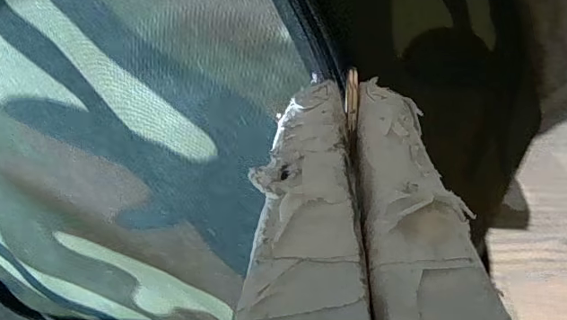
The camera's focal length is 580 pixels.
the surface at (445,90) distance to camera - 7.9 inches.
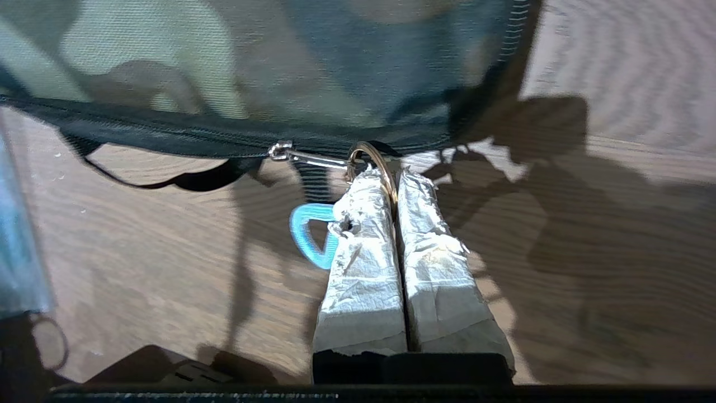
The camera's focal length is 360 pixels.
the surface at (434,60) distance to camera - 4.5 inches.
